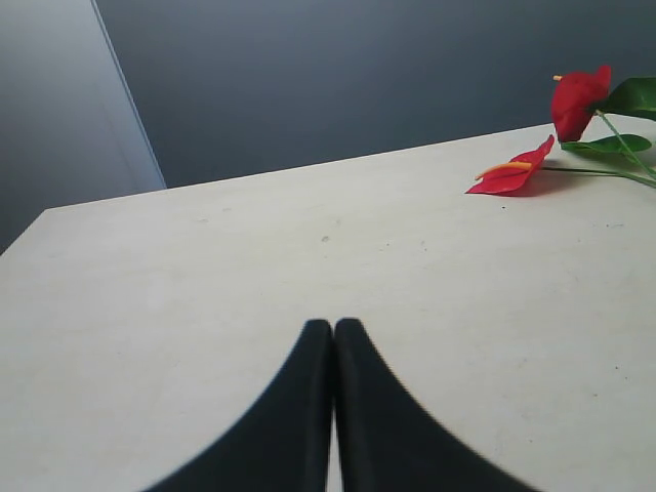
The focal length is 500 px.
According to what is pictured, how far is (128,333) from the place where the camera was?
0.453 metres

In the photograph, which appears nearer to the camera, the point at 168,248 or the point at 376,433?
the point at 376,433

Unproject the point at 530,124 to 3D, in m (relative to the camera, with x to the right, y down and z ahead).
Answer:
(0.449, -0.217, 1.116)

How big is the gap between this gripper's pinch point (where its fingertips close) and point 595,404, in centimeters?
26.5

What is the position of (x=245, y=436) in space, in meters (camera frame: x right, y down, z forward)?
(-0.011, 0.030, 0.072)

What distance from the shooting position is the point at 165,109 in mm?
1068

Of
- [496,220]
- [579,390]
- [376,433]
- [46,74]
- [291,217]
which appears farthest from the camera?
[46,74]

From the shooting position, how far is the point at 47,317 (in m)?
0.498

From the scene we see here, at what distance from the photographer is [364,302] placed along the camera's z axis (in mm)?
433

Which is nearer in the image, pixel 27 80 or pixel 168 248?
pixel 168 248

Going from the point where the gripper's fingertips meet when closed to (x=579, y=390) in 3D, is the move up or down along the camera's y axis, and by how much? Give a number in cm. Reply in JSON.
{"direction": "down", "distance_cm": 7.4}

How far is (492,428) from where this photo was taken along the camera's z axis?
1.015ft

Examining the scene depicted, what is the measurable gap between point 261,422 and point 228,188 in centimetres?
64.3

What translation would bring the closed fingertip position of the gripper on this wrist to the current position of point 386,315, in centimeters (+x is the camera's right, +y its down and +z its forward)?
(4.8, 4.3, 29.3)

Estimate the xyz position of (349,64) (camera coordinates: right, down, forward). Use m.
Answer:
(0.047, -0.328, 1.041)

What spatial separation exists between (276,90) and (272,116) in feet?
0.185

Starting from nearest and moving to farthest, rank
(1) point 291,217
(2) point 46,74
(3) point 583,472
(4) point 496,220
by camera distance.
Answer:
(3) point 583,472
(4) point 496,220
(1) point 291,217
(2) point 46,74

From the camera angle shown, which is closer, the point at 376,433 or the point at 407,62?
the point at 376,433

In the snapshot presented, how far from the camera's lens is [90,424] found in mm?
369

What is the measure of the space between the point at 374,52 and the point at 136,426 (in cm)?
86.3

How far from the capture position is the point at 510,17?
3.292ft

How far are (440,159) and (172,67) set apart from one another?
2.068ft

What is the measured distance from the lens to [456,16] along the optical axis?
39.42 inches

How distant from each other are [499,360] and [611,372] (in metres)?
0.068

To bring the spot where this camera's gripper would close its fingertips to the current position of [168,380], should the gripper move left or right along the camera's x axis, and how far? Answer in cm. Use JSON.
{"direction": "left", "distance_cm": 12.4}

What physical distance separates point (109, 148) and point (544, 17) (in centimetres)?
93.4

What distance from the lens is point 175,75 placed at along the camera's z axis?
1037mm
